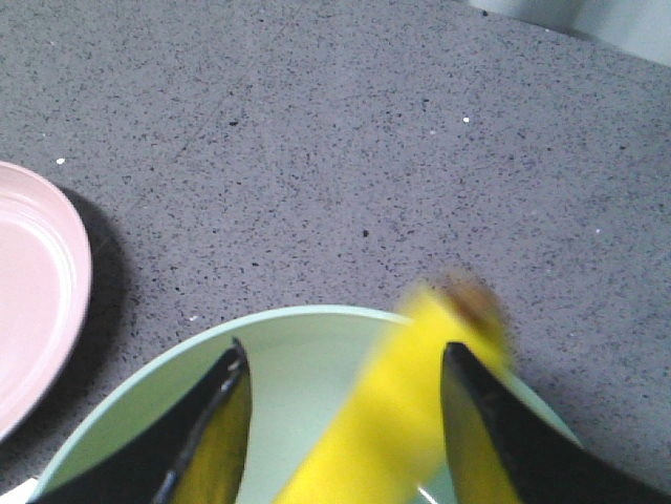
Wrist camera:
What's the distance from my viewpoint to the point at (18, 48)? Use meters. 0.410 m.
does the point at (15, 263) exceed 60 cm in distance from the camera No.
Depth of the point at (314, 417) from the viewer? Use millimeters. 228 mm.
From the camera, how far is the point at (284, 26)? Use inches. 16.5 in.
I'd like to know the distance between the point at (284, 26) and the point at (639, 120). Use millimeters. 275 mm.
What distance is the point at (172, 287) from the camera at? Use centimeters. 30.3 cm.
